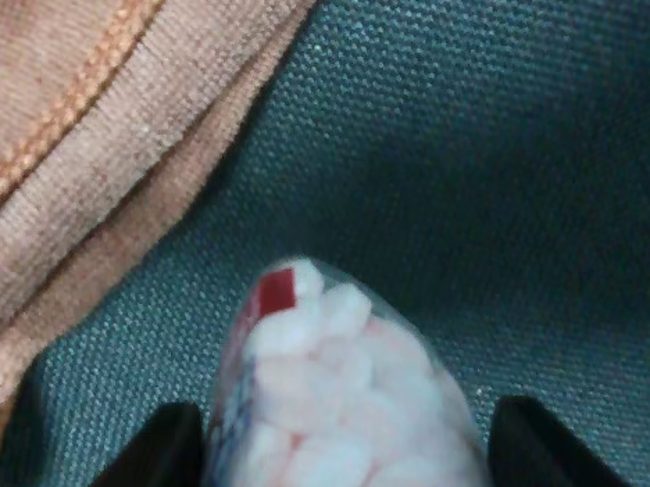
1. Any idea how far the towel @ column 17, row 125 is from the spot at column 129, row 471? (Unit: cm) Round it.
Around 5cm.
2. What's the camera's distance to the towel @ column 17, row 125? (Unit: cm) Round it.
Around 12cm.
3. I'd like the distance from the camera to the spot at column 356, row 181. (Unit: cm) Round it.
Around 16cm.
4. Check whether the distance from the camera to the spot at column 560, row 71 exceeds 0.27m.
No.
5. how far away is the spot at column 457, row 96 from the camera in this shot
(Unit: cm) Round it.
Around 15cm.
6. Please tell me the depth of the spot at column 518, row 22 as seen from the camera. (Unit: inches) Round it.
Around 6in.
